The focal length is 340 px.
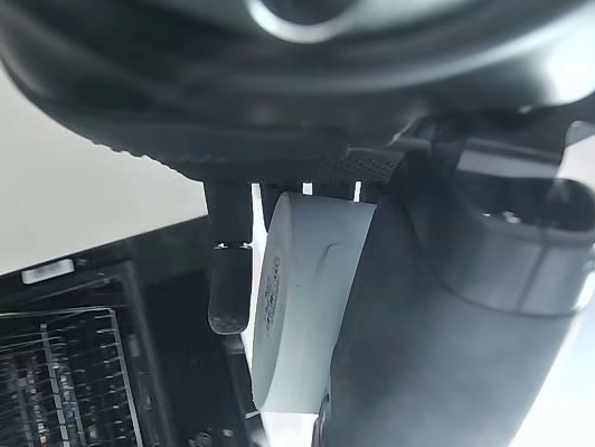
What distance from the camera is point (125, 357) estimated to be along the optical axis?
36.7 cm

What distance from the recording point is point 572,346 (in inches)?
3.77

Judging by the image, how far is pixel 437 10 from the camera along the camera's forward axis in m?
0.042

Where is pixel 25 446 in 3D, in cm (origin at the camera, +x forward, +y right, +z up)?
(37.6, -30.0, -24.6)

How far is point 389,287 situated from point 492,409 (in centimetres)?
2.9

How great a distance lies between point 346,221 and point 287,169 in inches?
1.02

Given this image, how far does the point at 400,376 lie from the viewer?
63mm

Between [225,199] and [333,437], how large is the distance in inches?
3.71

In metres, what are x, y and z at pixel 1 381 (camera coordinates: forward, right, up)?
(0.383, -0.327, -0.175)

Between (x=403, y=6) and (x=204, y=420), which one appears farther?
(x=204, y=420)

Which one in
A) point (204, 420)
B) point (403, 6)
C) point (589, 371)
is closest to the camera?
point (403, 6)

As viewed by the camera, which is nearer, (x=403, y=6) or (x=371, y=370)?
(x=403, y=6)

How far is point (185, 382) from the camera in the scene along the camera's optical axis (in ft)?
1.156

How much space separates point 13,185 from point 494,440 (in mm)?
503

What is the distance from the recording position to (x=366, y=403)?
0.070 metres

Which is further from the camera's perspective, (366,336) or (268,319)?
(268,319)

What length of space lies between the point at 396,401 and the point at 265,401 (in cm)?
5.0

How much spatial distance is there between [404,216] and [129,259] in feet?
1.229

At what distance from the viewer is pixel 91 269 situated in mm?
381

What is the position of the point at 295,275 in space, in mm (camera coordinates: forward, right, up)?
(93, 0, -14)

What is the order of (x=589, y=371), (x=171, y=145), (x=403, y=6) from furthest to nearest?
(x=589, y=371) → (x=171, y=145) → (x=403, y=6)

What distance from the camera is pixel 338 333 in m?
0.092

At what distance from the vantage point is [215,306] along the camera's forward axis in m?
0.149
